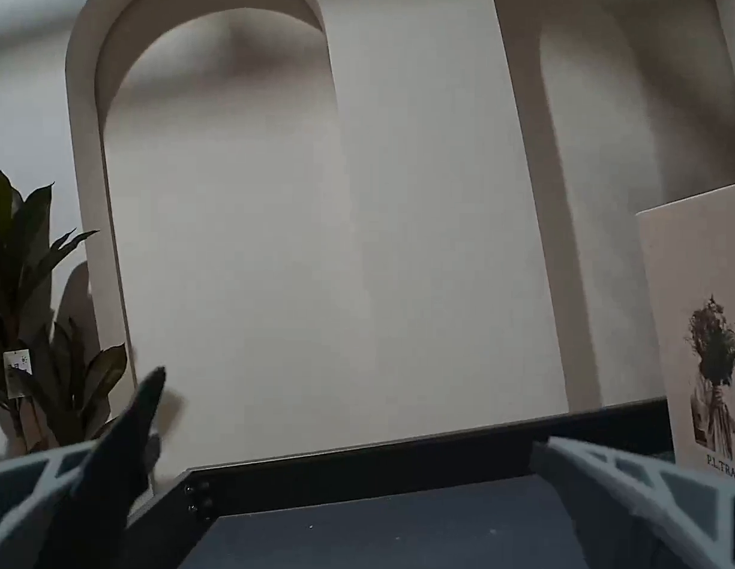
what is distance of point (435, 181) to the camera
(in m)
1.62 metres.

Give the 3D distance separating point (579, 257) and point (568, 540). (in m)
1.47 metres.

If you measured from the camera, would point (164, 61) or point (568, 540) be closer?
Point (568, 540).

